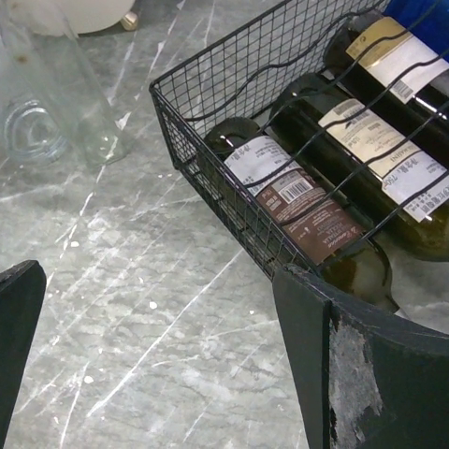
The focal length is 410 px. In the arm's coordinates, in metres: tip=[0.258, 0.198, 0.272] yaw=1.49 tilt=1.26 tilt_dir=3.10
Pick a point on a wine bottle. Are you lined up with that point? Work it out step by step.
Wine bottle: pixel (438, 228)
Spot straight below the gripper: (206, 345)
Gap right in the picture: about 0.197 m
Gap up in the picture: about 0.082 m
Picture right, in the arm's axes = (cos(yaw), sin(yaw)) = (cos(1.49), sin(1.49)) = (0.081, 0.997)
Picture up, in the arm's axes = (-sin(yaw), cos(yaw)) = (-0.997, 0.081)
Move = gap right * picture right + gap up * picture up = 0.197 * (0.081, 0.997) + 0.082 * (-0.997, 0.081) = (-0.066, 0.203) m
New position = tip + move = (0.258, 0.198) + (-0.066, 0.203) = (0.192, 0.401) m
Distance to move = sqrt((-0.066)^2 + 0.203^2) = 0.213 m
Lined up (within 0.02 m)? 0.213 >= 0.02, so no
